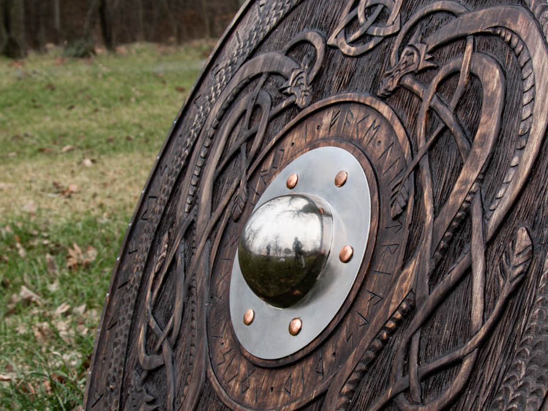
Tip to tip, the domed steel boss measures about 7.1 inches.
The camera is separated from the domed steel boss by 35.7 inches.
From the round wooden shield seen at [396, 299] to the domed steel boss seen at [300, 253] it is 3.9 inches.
